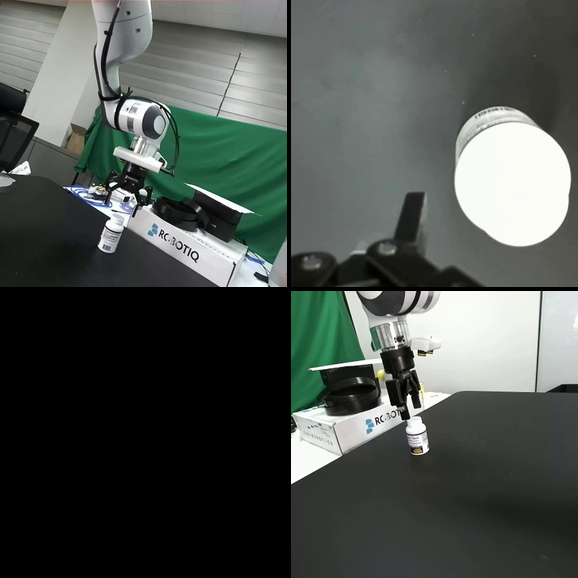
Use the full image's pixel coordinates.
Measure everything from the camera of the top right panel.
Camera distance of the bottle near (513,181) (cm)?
About 18 centimeters from the camera.
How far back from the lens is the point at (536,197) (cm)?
It's 18 centimeters away.
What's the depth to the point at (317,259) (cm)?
Its depth is about 11 centimeters.
